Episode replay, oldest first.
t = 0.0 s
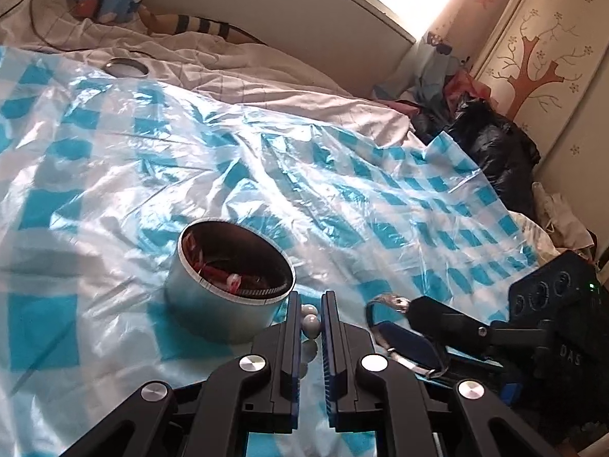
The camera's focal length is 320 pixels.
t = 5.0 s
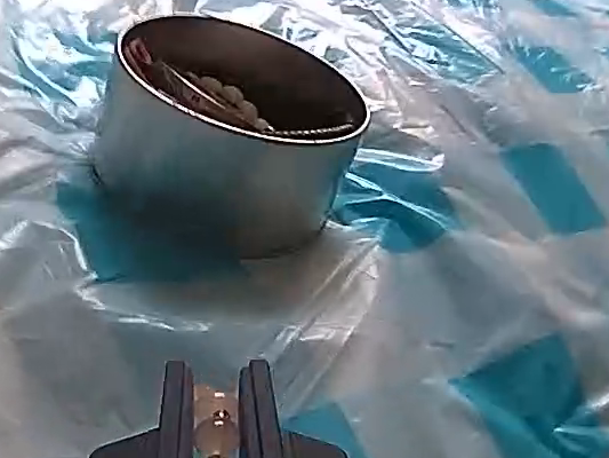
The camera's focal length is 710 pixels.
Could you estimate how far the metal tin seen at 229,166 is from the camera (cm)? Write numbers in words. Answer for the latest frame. Twenty-three centimetres.
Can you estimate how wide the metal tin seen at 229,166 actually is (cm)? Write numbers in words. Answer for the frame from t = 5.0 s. Nine centimetres.
